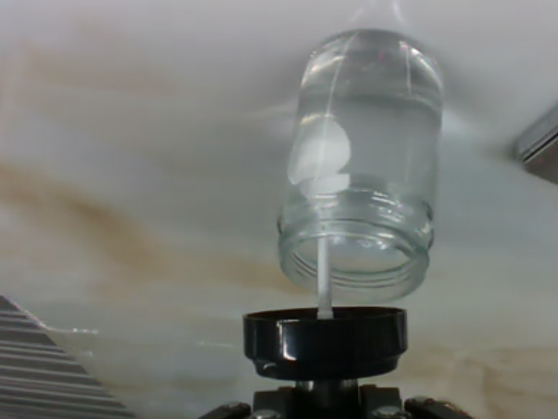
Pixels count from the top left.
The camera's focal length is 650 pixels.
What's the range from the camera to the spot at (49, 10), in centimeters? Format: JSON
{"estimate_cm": 30.6}
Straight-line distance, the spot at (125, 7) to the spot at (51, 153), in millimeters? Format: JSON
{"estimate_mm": 135}
